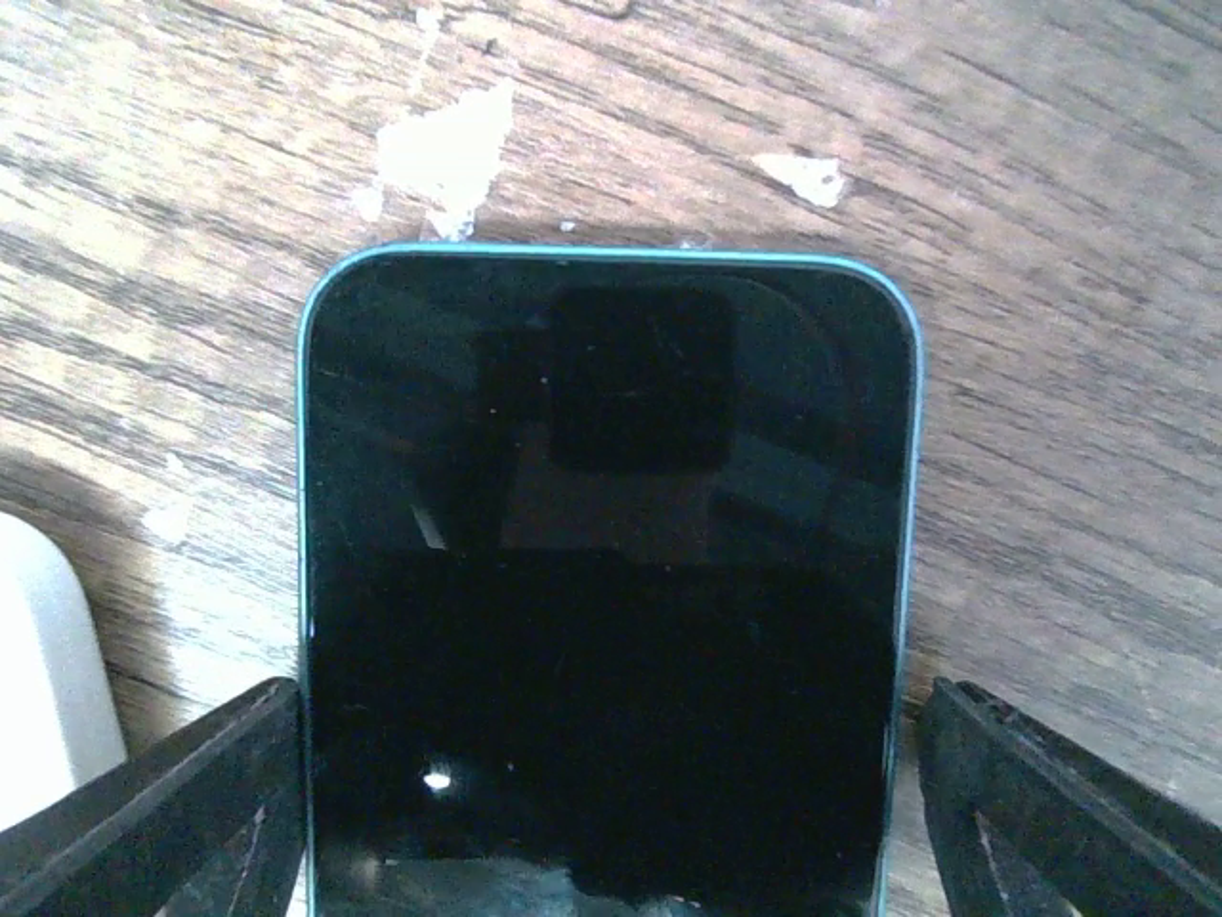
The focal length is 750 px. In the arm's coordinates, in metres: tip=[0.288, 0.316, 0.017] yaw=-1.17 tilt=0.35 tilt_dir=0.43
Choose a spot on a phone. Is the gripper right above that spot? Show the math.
Phone: pixel (608, 478)
Going straight down, the gripper lands at: (619, 727)
Offset right in the picture ~ -0.001 m
Offset up in the picture ~ 0.033 m
Picture right, in the arm's axes = (cos(yaw), sin(yaw)) = (cos(-1.17), sin(-1.17)) = (0.390, -0.921)
Picture up, in the arm's axes = (-sin(yaw), cos(yaw)) = (0.921, 0.390)
Move = offset right * picture right + offset up * picture up = -0.001 * (0.390, -0.921) + 0.033 * (0.921, 0.390) = (0.030, 0.014) m
Goal = tip + move = (0.288, 0.316) + (0.030, 0.014) = (0.318, 0.330) m
Distance to move = sqrt(0.030**2 + 0.014**2) = 0.033 m
Lined up (within 0.02 m)? 0.033 >= 0.02, so no
